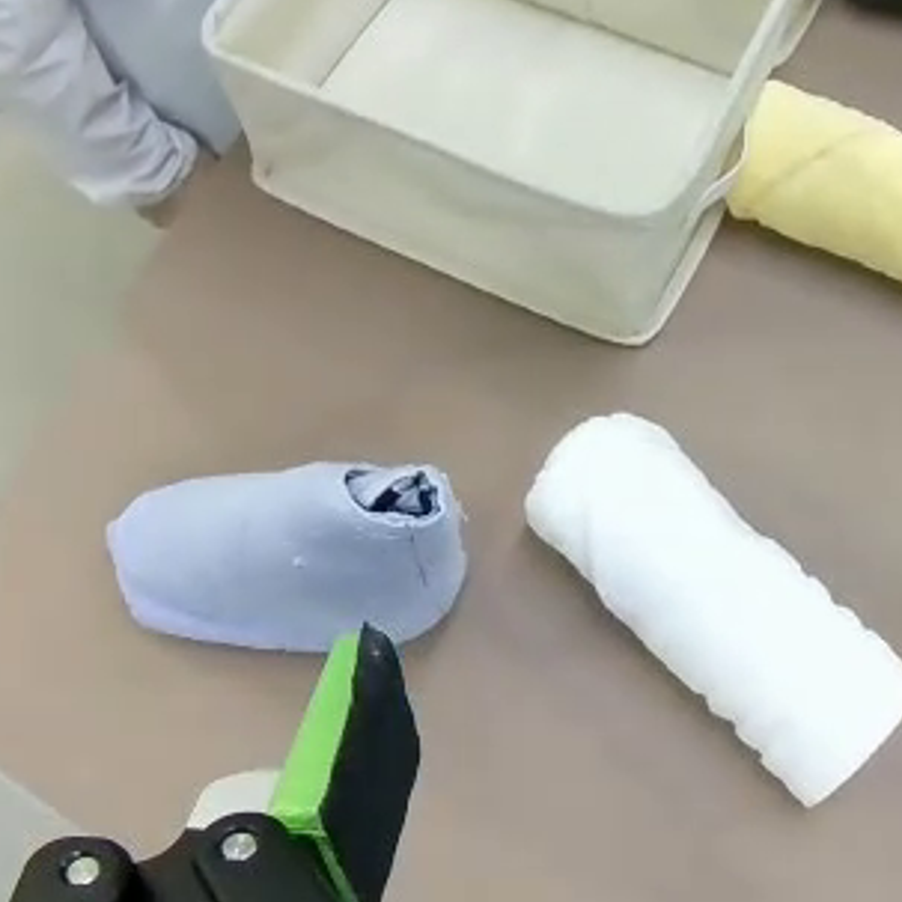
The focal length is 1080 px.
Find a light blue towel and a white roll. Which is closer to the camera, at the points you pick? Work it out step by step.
Light blue towel: at (314, 552), depth ≈ 42.3 cm
White roll: at (745, 626), depth ≈ 47.4 cm
Compare the depths: 42.3 < 47.4
Answer: light blue towel
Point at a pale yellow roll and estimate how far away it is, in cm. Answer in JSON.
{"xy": [870, 194], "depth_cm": 59.0}
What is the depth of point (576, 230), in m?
0.520
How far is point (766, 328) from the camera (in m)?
0.623
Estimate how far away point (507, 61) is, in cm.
69.8
